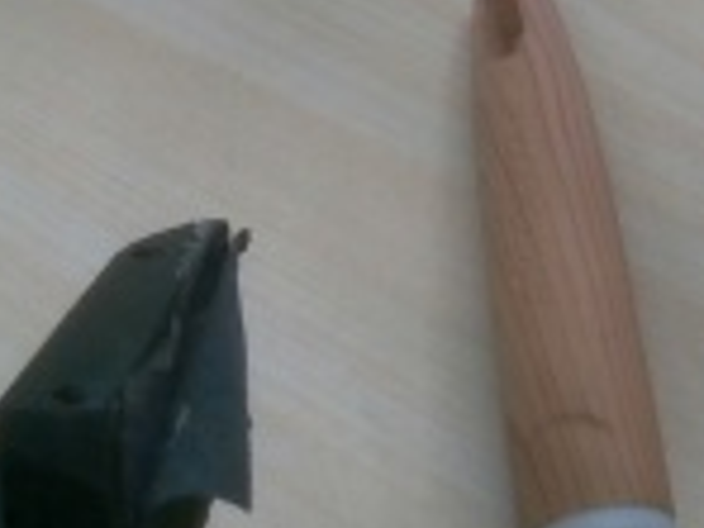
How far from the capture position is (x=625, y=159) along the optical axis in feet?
0.62

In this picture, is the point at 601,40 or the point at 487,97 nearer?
the point at 487,97

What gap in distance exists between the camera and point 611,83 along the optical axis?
0.658ft

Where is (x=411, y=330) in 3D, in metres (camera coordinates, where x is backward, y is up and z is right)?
(-0.176, -0.011, 0.010)

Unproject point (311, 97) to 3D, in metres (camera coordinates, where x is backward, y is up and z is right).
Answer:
(-0.206, 0.033, -0.008)

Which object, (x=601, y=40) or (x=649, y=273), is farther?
(x=601, y=40)

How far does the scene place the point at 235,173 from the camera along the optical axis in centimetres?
19.7

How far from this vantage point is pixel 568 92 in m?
0.18

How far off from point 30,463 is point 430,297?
11.6 centimetres

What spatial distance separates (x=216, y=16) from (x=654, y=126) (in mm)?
94

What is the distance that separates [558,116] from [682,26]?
52mm

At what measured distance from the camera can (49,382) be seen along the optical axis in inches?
2.80

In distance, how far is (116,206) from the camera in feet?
0.64

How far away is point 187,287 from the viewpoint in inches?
3.38

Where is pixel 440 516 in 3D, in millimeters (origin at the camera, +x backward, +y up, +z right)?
(-158, -38, 14)

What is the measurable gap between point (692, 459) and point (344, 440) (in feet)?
0.18

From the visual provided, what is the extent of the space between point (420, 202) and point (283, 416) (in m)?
0.05

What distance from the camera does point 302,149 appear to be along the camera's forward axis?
0.654 ft

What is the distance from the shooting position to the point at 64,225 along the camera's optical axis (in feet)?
0.64

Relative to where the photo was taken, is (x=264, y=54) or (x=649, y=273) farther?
(x=264, y=54)

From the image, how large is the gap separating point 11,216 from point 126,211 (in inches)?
0.86
